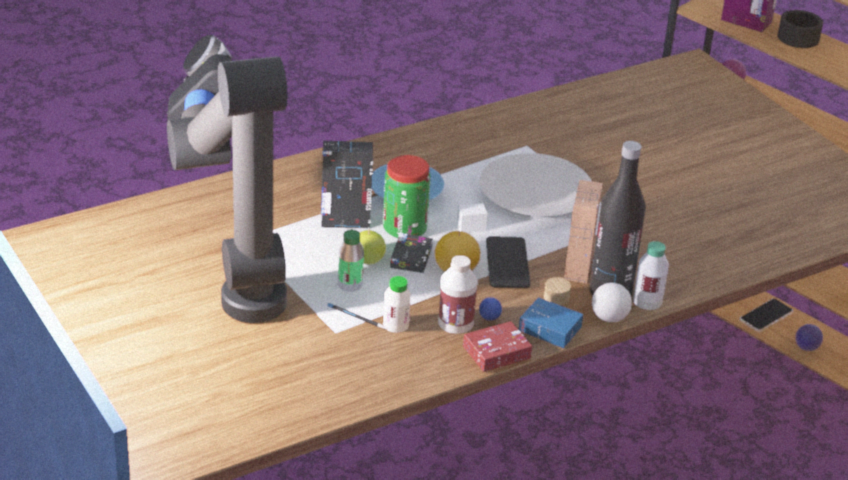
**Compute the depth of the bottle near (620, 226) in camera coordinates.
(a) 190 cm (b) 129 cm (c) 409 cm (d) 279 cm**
(d) 279 cm

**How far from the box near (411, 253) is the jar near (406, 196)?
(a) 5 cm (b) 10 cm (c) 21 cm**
(b) 10 cm

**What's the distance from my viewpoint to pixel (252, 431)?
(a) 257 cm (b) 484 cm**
(a) 257 cm

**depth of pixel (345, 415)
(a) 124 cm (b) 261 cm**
(b) 261 cm

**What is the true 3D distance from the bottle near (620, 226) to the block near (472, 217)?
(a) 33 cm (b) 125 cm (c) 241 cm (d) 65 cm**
(a) 33 cm

